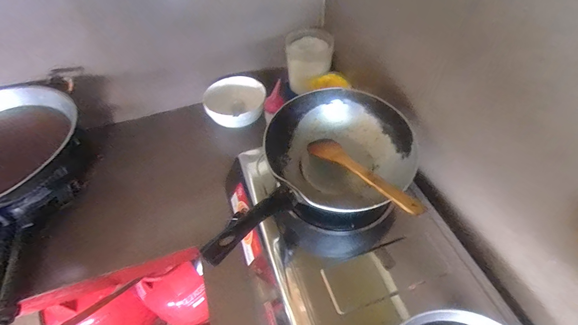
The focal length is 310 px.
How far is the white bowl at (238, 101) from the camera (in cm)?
92.3
